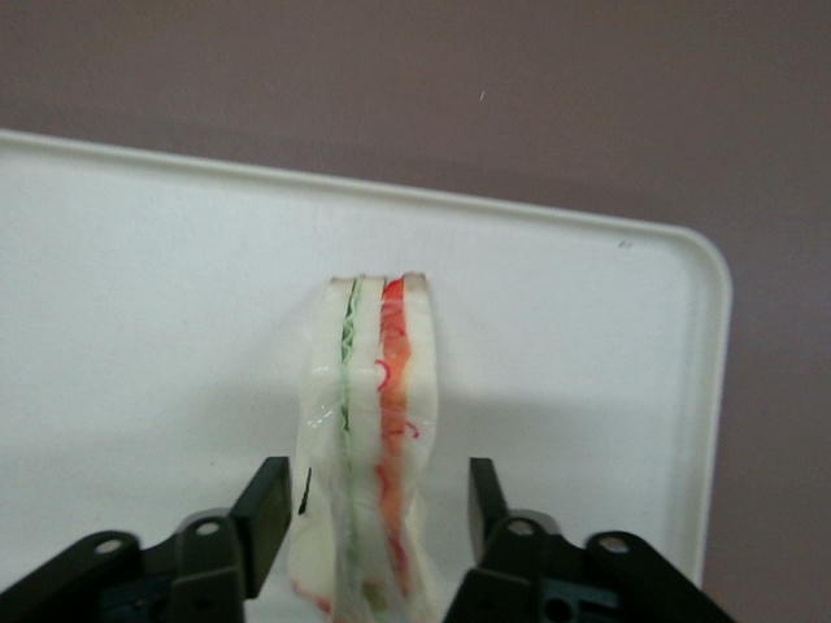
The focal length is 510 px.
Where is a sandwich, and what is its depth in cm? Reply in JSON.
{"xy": [377, 415], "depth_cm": 17.8}
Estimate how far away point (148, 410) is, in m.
0.228
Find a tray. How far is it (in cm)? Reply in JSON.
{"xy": [156, 287], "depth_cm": 22.8}
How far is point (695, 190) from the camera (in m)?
0.264
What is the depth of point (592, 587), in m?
0.101
